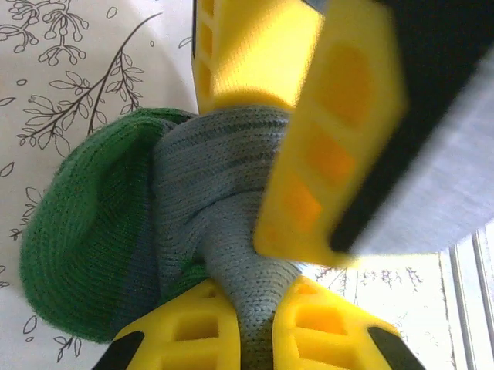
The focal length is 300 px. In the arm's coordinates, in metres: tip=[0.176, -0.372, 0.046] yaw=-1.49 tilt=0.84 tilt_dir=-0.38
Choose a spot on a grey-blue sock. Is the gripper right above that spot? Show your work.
Grey-blue sock: pixel (208, 223)
Spot straight below the gripper: (218, 290)
Error right in the picture ≈ -0.018 m
Error up in the picture ≈ 0.020 m
Picture right, in the arm's axes = (cos(yaw), sin(yaw)) = (cos(-1.49), sin(-1.49)) = (0.081, -0.997)
Picture up, in the arm's axes = (-sin(yaw), cos(yaw)) = (0.997, 0.081)
Move = error right × picture right + error up × picture up = -0.018 × (0.081, -0.997) + 0.020 × (0.997, 0.081) = (0.018, 0.020) m
Goal = tip + move = (0.176, -0.372) + (0.018, 0.020) = (0.194, -0.352) m
Distance to move = √(0.018² + 0.020²) = 0.027 m
Lined up (within 0.02 m)? 0.027 ≥ 0.02, so no
